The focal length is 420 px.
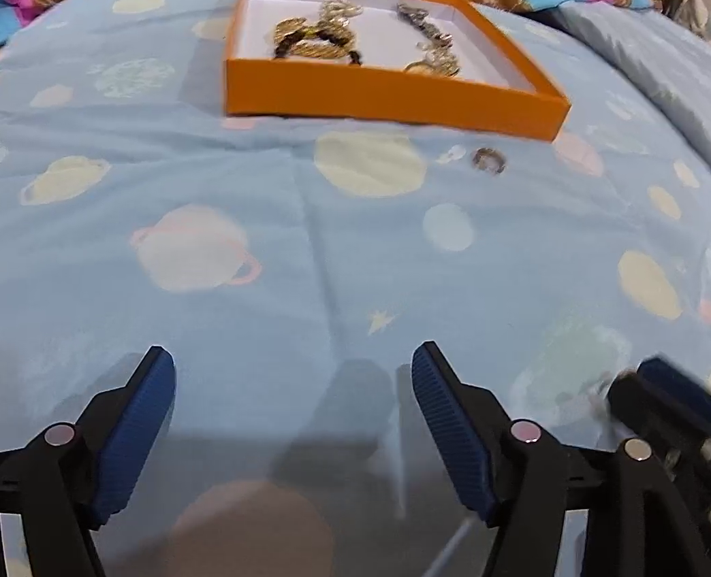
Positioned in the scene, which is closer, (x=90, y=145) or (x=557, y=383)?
(x=557, y=383)

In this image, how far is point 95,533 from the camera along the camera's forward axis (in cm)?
8.9

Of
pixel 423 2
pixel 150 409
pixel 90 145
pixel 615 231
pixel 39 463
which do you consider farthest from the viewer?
pixel 423 2

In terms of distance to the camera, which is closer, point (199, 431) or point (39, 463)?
point (39, 463)

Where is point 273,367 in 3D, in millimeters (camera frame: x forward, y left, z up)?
(131, 26, -26)

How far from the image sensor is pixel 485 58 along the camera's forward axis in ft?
0.993

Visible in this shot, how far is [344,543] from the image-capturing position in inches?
4.15

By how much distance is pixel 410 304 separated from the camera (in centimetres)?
15.5

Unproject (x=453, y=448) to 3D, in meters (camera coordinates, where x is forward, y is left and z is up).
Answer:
(0.091, -0.024, -0.037)

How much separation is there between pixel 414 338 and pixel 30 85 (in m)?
0.276

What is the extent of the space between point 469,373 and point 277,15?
0.305m

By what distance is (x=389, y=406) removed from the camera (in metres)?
0.132

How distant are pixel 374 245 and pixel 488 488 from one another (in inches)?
4.43

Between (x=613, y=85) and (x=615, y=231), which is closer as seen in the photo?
(x=615, y=231)

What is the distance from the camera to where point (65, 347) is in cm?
11.6

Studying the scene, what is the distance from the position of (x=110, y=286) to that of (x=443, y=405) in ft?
0.386

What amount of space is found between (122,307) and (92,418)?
0.204ft

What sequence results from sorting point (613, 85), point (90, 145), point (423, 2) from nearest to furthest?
point (90, 145) → point (423, 2) → point (613, 85)

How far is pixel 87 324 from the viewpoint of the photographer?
0.123 meters

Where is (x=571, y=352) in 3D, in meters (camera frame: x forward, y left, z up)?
(0.156, -0.089, -0.028)

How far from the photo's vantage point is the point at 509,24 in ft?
1.283

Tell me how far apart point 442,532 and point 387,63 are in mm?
274

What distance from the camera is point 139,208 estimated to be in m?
0.154
